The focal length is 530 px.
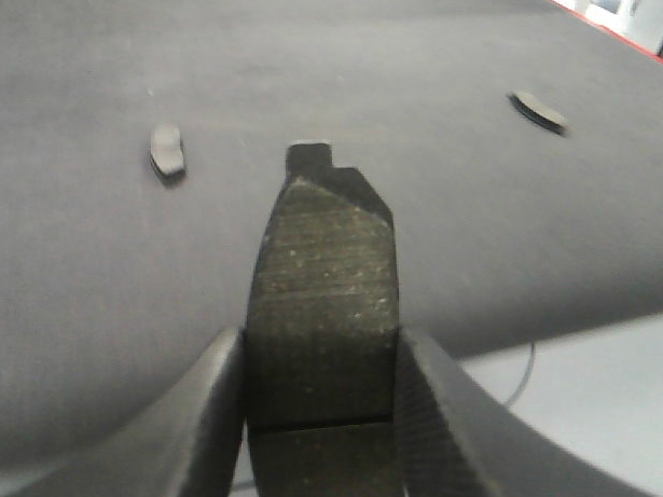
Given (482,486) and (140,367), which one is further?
(140,367)

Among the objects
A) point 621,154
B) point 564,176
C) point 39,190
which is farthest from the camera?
point 621,154

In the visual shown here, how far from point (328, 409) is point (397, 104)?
693 millimetres

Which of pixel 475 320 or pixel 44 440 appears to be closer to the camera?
pixel 44 440

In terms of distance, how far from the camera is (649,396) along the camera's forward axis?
4.535ft

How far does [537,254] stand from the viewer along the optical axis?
0.550 meters

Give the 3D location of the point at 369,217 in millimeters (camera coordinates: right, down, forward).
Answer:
(9, -7, 122)

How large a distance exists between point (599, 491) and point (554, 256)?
0.525 m

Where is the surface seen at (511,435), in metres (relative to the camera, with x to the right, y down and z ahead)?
(0.025, 0.026, 0.077)

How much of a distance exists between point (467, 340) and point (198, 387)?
1.429 feet

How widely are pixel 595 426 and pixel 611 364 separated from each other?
0.223 meters

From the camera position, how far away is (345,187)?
4.93 inches

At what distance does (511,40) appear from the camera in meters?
0.988

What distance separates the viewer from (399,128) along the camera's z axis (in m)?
0.706

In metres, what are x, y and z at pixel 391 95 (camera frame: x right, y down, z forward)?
(0.088, -0.224, 0.775)

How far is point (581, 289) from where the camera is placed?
53.4 cm

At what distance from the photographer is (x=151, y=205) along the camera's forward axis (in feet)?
1.790

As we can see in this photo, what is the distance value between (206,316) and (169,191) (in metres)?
0.176

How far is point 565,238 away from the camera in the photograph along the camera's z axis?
1.872 feet

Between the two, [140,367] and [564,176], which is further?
[564,176]

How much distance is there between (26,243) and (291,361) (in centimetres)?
46.7

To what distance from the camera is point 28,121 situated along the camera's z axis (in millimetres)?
638

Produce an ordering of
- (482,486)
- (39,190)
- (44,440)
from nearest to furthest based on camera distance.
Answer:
(482,486), (44,440), (39,190)
